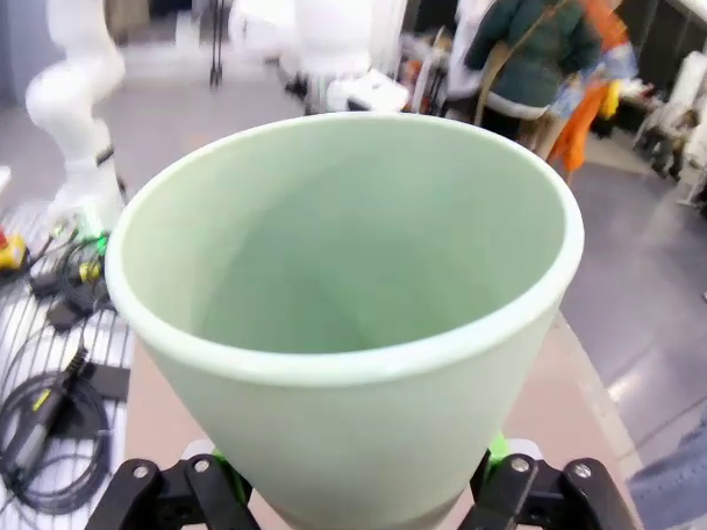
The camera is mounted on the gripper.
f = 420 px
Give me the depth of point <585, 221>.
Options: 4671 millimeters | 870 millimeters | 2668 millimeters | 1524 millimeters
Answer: 2668 millimeters
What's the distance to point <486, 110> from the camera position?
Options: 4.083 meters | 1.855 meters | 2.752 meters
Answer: 1.855 meters
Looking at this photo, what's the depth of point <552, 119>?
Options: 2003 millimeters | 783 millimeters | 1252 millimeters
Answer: 2003 millimeters
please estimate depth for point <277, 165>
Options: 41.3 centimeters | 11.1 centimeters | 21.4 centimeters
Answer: 11.1 centimeters
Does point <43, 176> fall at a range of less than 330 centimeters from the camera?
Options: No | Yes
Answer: Yes
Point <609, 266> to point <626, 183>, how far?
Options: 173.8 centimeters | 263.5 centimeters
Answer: 173.8 centimeters
